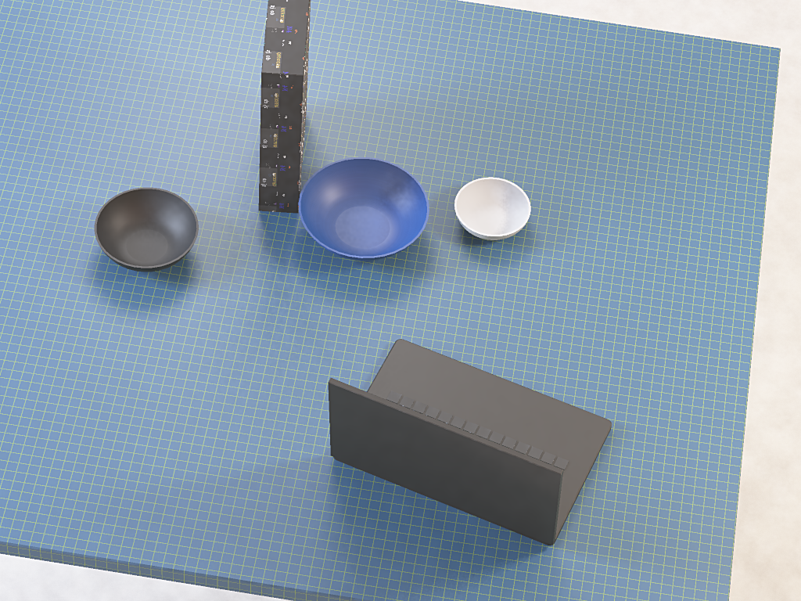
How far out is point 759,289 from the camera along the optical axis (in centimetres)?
475.0

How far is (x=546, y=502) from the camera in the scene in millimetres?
3562

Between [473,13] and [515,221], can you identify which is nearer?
[515,221]

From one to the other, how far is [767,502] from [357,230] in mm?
938

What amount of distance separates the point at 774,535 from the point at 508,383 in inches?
32.49

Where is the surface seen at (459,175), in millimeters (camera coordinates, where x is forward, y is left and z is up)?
(4045, -86, 182)

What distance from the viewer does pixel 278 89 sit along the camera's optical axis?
3776mm

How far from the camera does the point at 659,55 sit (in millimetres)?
4212

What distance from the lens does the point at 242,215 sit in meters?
3.977

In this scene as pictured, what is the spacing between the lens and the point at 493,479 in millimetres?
3572

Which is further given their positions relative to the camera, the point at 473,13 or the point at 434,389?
the point at 473,13

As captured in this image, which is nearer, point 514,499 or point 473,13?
point 514,499

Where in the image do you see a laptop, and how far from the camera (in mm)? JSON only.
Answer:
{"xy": [460, 454], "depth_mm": 3555}

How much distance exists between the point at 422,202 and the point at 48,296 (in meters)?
0.547

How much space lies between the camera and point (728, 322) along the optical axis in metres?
3.906

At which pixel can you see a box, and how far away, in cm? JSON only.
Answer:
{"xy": [283, 104], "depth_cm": 379.9}

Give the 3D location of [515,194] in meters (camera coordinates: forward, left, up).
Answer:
(4.000, -0.166, 0.153)

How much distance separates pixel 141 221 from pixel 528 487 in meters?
0.756

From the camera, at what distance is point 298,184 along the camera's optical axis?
3.933 metres
